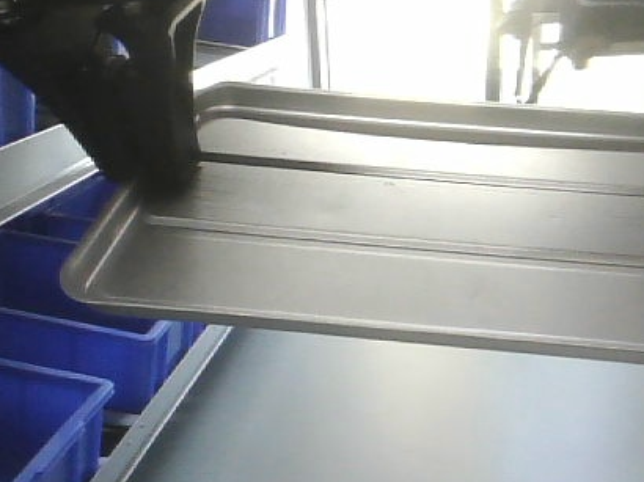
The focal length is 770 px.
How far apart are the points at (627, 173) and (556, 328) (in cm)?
10.1
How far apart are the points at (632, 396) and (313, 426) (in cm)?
78.2
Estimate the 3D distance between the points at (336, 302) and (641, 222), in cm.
12.1
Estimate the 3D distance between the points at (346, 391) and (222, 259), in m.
1.709
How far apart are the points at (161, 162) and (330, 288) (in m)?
0.085
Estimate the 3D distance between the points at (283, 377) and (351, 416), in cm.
28.8
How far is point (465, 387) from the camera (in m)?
1.961
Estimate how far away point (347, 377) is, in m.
2.059
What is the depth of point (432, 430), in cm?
179.5
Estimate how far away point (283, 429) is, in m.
1.797
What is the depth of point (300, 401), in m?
1.908
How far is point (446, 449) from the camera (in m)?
1.719
